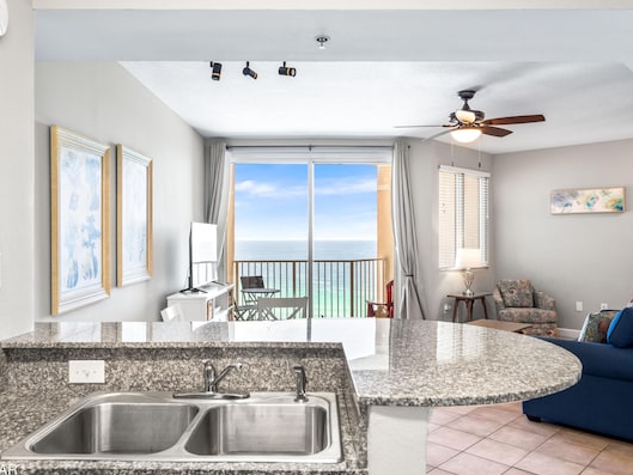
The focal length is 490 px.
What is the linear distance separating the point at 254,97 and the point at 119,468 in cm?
387

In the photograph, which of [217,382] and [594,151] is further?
[594,151]

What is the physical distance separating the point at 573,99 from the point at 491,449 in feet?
10.8

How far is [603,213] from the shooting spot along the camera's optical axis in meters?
6.66

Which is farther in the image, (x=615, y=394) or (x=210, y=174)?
(x=210, y=174)

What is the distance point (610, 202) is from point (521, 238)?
1276mm

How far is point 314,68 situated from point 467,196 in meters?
4.20

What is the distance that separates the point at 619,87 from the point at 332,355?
402cm

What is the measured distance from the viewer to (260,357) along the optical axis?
5.34 ft

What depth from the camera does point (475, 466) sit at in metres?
3.00

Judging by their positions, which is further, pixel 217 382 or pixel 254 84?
pixel 254 84

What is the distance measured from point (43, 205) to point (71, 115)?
60cm

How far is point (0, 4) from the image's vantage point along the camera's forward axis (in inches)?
60.6

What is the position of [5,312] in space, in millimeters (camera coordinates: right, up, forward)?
(-1017, -246, 1600)

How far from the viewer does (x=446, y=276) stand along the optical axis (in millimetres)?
6870

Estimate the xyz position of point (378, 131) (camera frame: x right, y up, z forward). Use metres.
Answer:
(0.76, 1.31, 6.04)

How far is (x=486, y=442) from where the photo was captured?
3360 millimetres

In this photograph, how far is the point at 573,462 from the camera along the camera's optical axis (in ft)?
9.98

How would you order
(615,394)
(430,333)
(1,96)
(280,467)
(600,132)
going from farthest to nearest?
(600,132) > (615,394) > (430,333) > (1,96) > (280,467)

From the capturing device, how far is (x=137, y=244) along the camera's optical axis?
150 inches

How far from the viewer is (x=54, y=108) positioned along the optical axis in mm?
2642

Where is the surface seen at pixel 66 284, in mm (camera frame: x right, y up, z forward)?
(-1388, -259, 2717)

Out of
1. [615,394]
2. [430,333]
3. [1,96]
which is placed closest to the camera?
[1,96]
